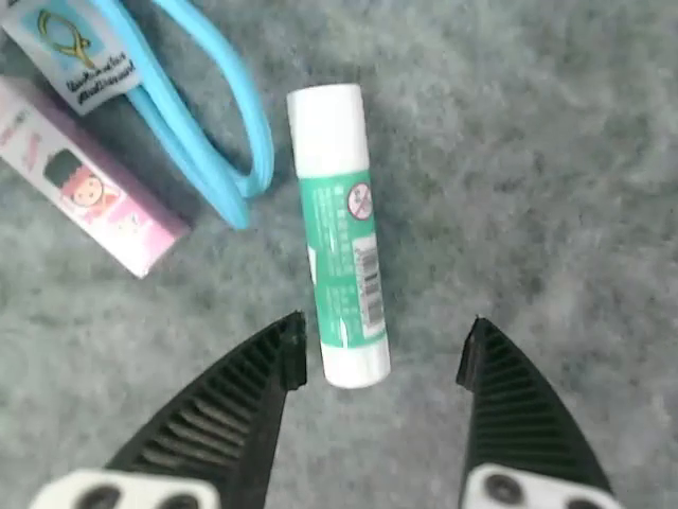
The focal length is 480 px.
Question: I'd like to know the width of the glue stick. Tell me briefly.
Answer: Close to 2.0cm.

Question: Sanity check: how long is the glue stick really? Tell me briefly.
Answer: I'd guess 8.5cm.

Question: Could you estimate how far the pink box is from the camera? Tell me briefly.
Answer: It's about 13.2cm away.

